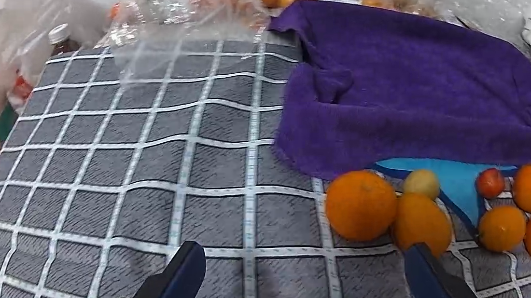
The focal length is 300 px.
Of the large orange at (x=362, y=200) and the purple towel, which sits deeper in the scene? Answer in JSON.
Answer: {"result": "purple towel"}
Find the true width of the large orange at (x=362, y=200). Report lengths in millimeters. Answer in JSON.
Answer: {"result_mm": 38}
